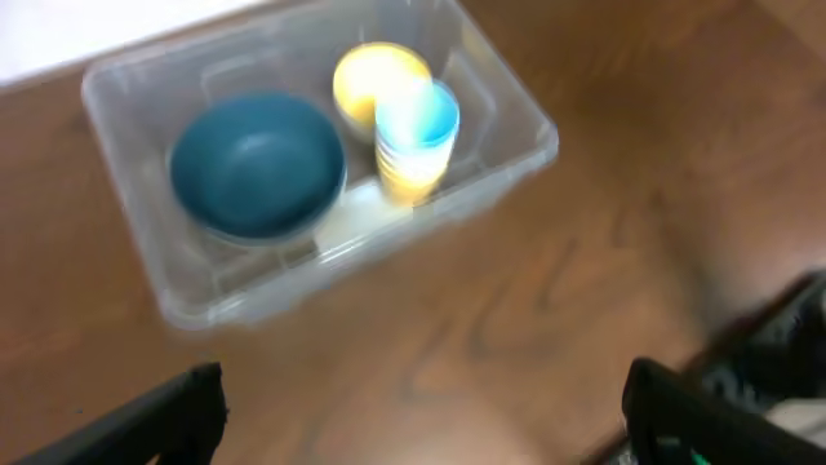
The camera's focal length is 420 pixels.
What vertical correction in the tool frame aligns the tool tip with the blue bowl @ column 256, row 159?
6.1 cm down
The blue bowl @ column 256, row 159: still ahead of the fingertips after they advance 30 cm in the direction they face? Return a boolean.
true
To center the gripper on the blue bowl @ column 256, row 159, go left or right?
left
